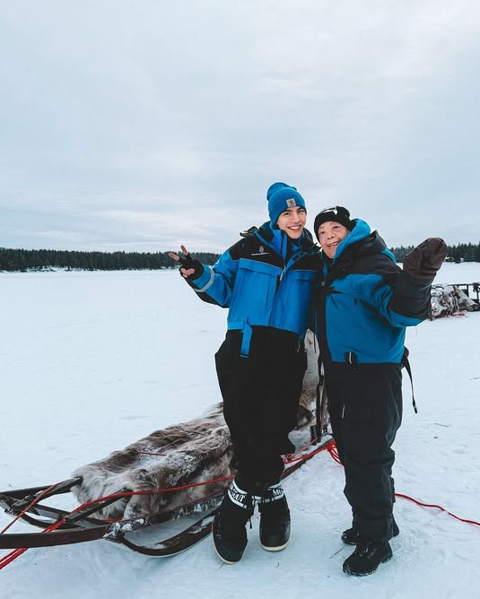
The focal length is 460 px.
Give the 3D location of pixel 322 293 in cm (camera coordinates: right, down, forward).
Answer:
(46, -3, 255)

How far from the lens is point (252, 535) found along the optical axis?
2850 millimetres

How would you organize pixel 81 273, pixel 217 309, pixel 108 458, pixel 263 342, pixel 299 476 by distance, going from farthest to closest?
1. pixel 81 273
2. pixel 217 309
3. pixel 299 476
4. pixel 108 458
5. pixel 263 342

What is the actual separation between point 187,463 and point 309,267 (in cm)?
148

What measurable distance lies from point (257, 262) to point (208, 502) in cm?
164

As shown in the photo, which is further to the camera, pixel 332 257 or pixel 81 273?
pixel 81 273

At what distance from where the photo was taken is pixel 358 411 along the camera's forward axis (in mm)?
2371

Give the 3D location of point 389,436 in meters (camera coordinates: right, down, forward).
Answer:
(0.79, 0.72, 2.40)

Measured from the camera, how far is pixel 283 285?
263cm

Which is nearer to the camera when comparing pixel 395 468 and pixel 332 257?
pixel 332 257

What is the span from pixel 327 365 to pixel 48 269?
246 ft

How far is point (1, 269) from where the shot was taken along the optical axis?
215 feet

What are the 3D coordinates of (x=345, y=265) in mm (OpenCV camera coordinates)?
(561, -178, 2429)

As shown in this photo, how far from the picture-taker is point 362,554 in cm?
238

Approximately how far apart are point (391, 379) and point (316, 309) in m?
0.57

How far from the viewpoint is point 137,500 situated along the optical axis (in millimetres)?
2634

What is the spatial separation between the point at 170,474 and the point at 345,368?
4.25 ft

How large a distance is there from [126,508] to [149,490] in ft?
0.51

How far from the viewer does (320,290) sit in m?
2.59

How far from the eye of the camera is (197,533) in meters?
2.75

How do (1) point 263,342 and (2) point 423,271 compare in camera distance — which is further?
(1) point 263,342

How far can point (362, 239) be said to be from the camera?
242 cm

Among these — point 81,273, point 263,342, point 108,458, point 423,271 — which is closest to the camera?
point 423,271
